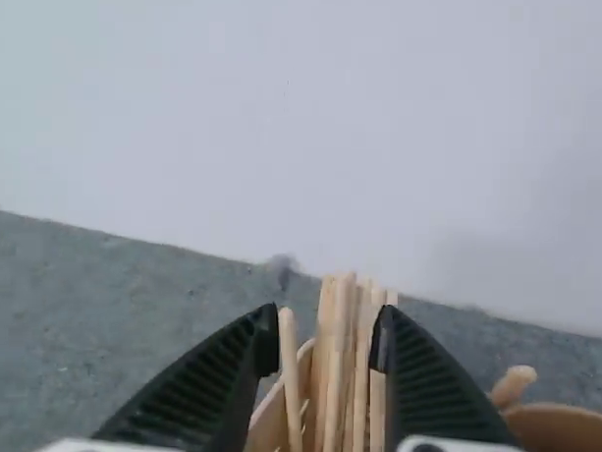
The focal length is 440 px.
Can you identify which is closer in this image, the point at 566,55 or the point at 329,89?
the point at 566,55

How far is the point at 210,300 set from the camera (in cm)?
42.9

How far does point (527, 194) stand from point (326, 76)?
0.563ft

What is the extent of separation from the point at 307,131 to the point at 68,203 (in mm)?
313

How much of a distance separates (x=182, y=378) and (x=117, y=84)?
1.140 ft

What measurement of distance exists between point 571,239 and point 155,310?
0.36 meters

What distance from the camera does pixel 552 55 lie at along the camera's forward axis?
0.861 ft

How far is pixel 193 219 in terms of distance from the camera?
46.1 centimetres

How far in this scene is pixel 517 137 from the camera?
300mm

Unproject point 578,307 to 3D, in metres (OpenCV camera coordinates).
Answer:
(0.236, 0.069, 0.372)

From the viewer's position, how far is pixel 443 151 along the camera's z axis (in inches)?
12.83

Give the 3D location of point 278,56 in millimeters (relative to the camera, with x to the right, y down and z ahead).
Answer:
(-16, -122, 320)

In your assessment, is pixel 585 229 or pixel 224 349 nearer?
pixel 224 349

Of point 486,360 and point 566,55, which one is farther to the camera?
point 486,360

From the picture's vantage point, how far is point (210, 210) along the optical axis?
0.45m

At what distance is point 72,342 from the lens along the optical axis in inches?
15.83

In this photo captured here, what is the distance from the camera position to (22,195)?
0.52 metres

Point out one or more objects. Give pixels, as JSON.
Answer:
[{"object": "chopstick", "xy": [347, 372]}]
